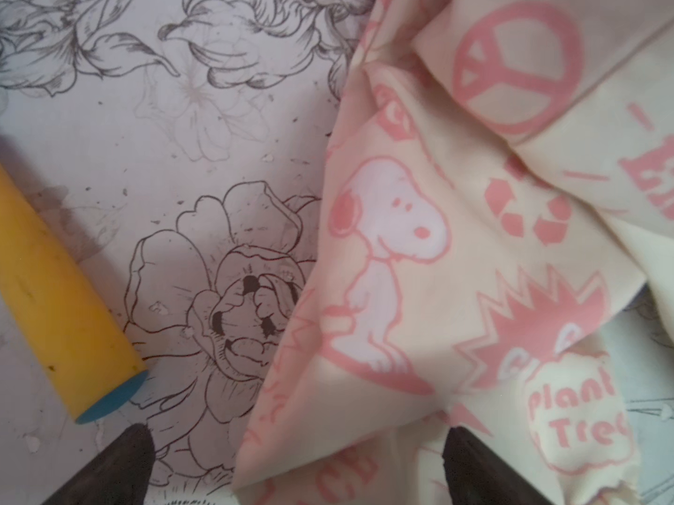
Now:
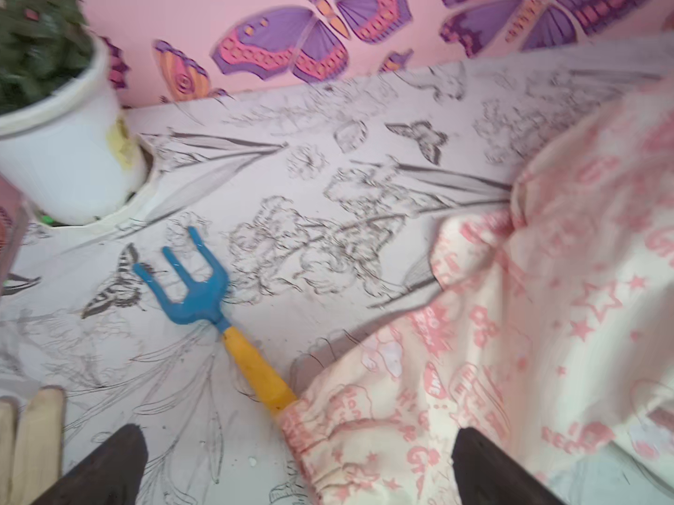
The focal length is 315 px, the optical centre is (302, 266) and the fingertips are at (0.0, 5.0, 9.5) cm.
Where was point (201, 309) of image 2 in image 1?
out of view
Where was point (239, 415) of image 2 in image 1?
[7, 347]
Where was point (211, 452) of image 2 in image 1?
out of view
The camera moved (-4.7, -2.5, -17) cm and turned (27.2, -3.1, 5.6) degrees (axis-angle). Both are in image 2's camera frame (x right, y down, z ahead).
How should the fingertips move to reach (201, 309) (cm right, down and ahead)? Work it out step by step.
Match in image 1: out of view, so can't triangulate
Estimated depth ≈ 31.0 cm
Right of the camera ≈ -9.9 cm
Down from the camera ≈ 4.0 cm
Offset = (right, down, depth) − fingertips = (-9.9, 4.0, 31.0) − (0.0, 5.0, 9.5) = (-9.9, -1.0, 21.5) cm
Would closing now pinch that exact spot? no
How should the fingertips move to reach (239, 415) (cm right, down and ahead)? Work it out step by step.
Match in image 1: (7, 347)
Lens distortion: small
With the camera's turn undone = (7, 347) rotated by (-27.2, 3.1, -5.6) degrees = (-28, 574)
Shift in x = -28 − 239 = -267 px
Pixels from centre = -28 − 302 = -330 px
Depth = (focal length × move right − pixels from centre × move ahead) / shift = (315 × (-4.7) − (-330) × (-17)) / (-267) = (-1480.5 − 5610) / (-267) = -7090.5 / (-267) = 26.6 cm
Right of the camera ≈ -5.3 cm
Down from the camera ≈ 11.8 cm
Offset = (right, down, depth) − fingertips = (-5.3, 11.8, 26.6) − (0.0, 5.0, 9.5) = (-5.3, 6.8, 17.1) cm
Would closing now pinch that exact spot? no
